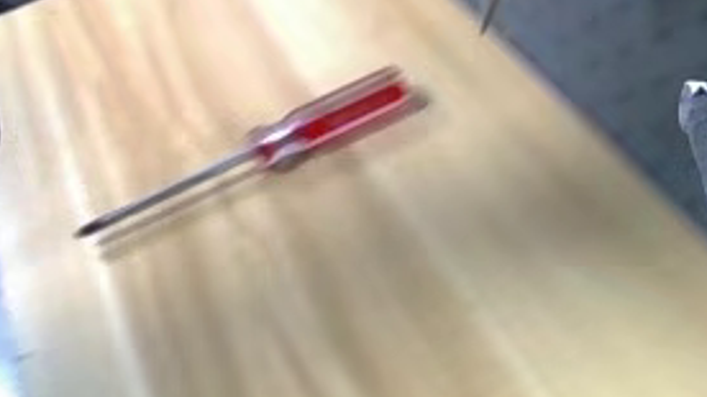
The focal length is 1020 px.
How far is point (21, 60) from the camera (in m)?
0.642
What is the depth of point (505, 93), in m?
0.502
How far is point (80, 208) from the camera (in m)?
0.521
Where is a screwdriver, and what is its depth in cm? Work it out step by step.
Location: (380, 98)
Endpoints: (77, 234), (408, 85)
Span in the image = √((408 - 77)² + (234 - 85)²) = 363 px
True span ≈ 18.3 cm
Distance from the camera = focal length · true span / span in the image = 1020 · 18.3 / 363 = 51.4 cm
